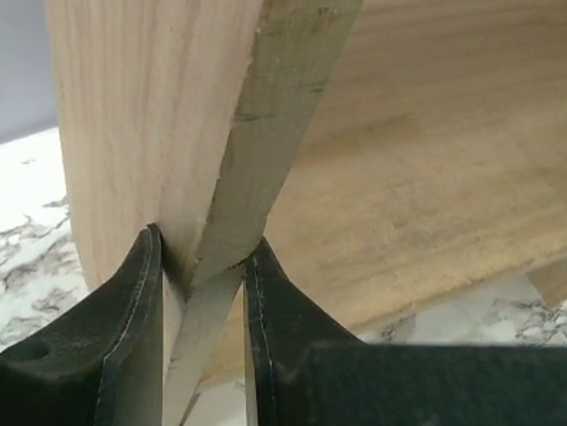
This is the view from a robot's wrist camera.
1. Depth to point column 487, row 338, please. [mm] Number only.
509
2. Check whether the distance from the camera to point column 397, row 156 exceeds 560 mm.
No.
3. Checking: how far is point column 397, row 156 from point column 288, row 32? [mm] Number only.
231
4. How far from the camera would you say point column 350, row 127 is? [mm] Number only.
306
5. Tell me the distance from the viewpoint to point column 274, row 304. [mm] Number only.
98
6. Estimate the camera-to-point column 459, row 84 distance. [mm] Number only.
343
